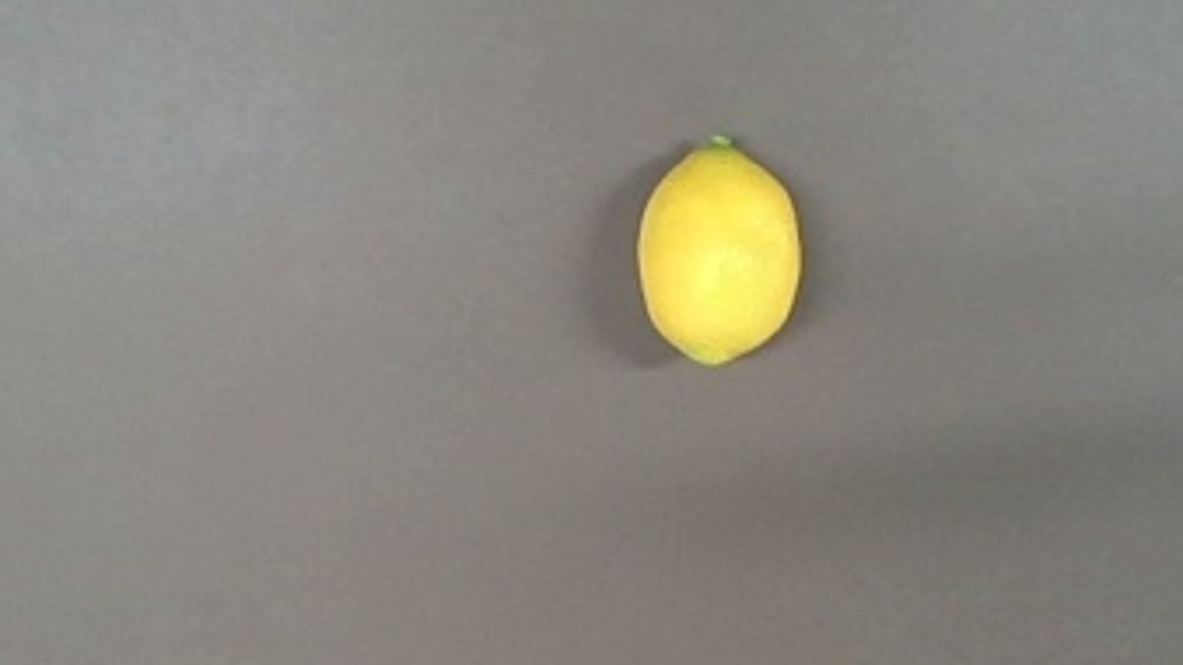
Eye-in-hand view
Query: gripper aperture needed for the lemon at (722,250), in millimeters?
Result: 77 mm
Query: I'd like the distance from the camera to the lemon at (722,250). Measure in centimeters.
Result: 53.5 cm
